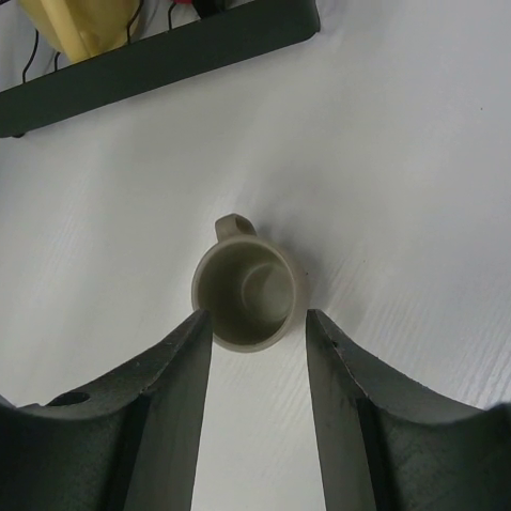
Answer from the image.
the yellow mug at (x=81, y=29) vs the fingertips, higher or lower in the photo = higher
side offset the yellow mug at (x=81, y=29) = left: 12.3 cm
